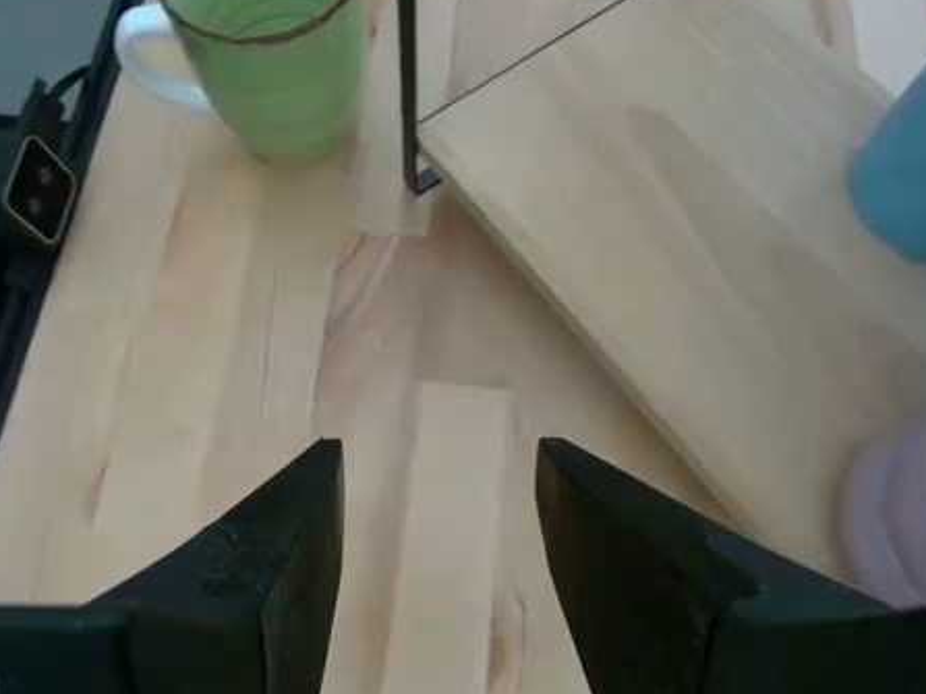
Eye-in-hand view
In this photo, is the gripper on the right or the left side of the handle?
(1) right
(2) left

(1)

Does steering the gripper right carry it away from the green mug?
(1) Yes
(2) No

(1)

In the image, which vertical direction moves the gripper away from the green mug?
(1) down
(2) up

(1)

